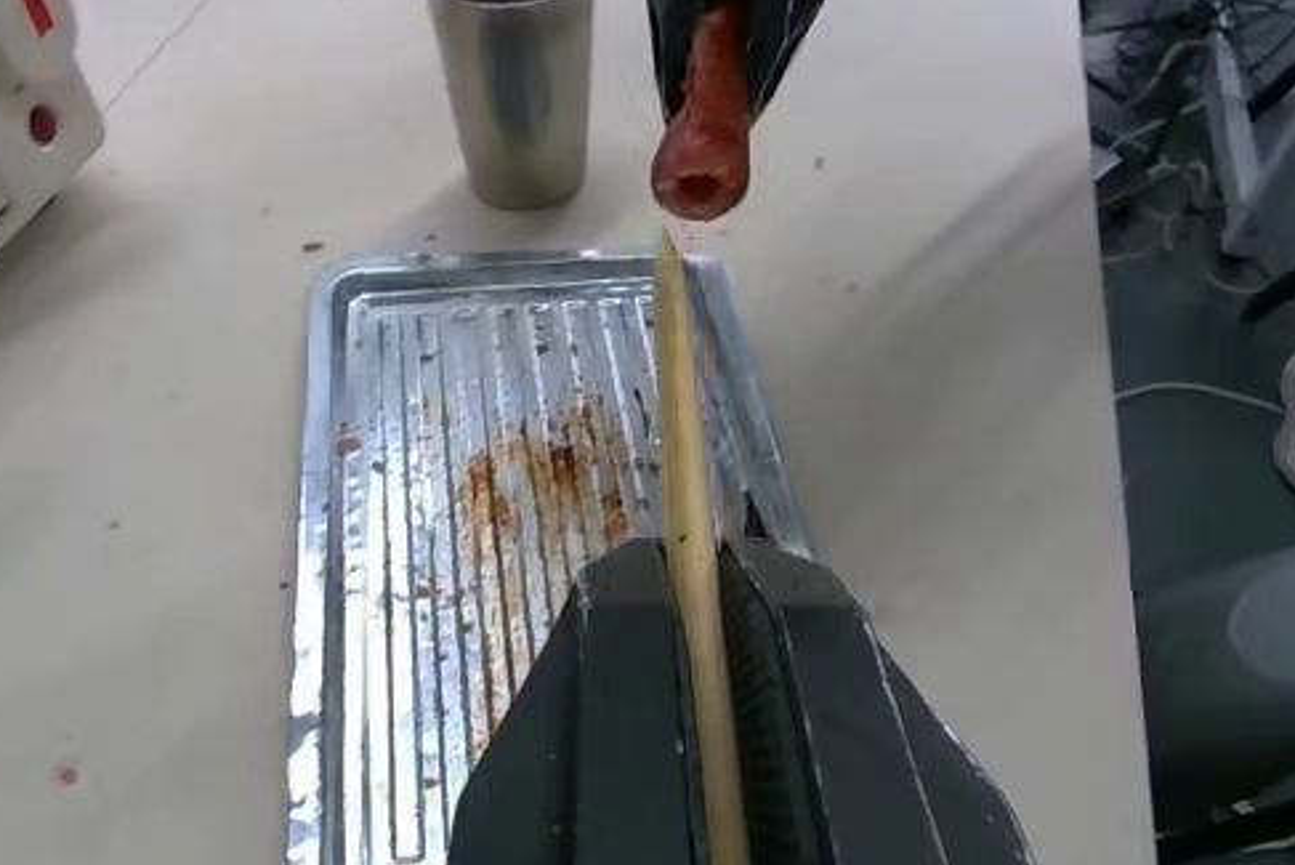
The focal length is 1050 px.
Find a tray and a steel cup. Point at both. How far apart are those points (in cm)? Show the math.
Tray: pixel (368, 666), depth: about 26.3 cm
Steel cup: pixel (511, 62), depth: about 34.4 cm
Difference in the image plane: about 19.0 cm
Depth difference = 34.4 - 26.3 = 8.1 cm
Distance = sqrt(difference in the image plane^2 + depth difference^2) = sqrt(19.0^2 + 8.1^2) = 20.7 cm
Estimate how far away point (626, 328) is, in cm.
33.6
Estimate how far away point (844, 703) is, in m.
0.069
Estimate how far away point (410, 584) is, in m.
0.277
